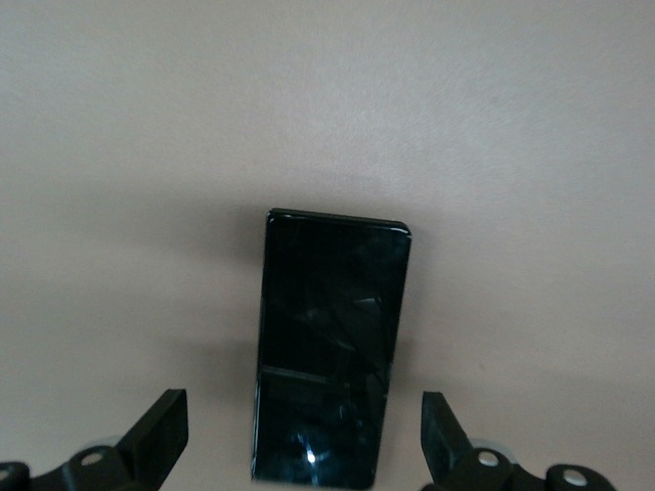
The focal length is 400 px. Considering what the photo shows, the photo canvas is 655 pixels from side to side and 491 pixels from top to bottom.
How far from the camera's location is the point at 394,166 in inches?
7.76

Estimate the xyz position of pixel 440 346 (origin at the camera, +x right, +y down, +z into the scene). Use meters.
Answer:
(0.059, 0.052, 0.213)

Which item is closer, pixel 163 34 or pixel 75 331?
pixel 163 34

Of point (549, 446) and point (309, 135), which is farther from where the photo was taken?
point (549, 446)

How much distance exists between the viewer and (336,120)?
0.194 metres

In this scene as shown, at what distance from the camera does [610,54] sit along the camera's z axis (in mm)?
182

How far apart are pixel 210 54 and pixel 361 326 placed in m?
0.153

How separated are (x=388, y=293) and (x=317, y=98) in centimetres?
10.1

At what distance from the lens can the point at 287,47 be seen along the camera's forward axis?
7.44 inches

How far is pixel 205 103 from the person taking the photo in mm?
196

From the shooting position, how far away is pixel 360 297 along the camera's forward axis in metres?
0.197

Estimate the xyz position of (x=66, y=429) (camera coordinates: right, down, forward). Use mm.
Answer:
(-157, 107, 234)

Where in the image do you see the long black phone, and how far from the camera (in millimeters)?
(330, 343), 201 millimeters

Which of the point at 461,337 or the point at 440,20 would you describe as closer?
the point at 440,20

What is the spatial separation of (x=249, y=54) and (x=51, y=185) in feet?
0.409

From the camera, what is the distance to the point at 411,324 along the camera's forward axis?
21.2cm

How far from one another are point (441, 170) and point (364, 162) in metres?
0.038

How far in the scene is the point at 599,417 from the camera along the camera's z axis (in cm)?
21.4
